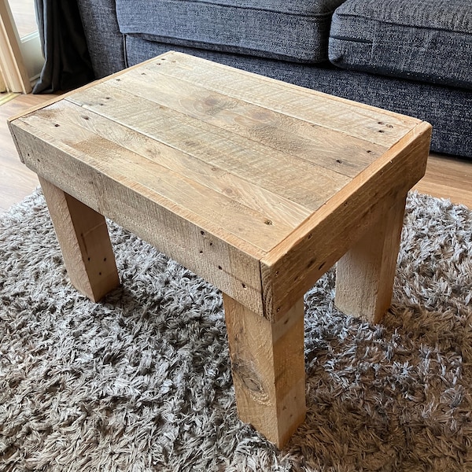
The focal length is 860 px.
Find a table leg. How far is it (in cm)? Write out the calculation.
Pixel: (267, 368)
Opposite edges: (255, 313), (282, 447)
Size in pixels = sqrt((282 - 255)**2 + (447 - 313)**2) = 137 px
Actual size ~ 21.7 cm
Distance = focal length * actual size / size in pixels = 860 * 21.7 / 137 = 136.2 cm
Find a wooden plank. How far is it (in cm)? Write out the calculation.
Pixel: (216, 148)
Opposite edges: (77, 94), (332, 193)
Size in pixels = sqrt((332 - 77)**2 + (193 - 94)**2) = 274 px
Actual size ~ 45.1 cm
Distance = focal length * actual size / size in pixels = 860 * 45.1 / 274 = 141.6 cm
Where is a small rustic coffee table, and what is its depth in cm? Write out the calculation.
Pixel: (233, 200)
Opposite edges: (28, 112), (393, 275)
Size in pixels = sqrt((393 - 28)**2 + (275 - 112)**2) = 400 px
Actual size ~ 65.6 cm
Distance = focal length * actual size / size in pixels = 860 * 65.6 / 400 = 141.0 cm
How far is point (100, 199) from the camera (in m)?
1.439
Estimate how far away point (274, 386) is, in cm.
134.8
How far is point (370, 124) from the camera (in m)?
1.454
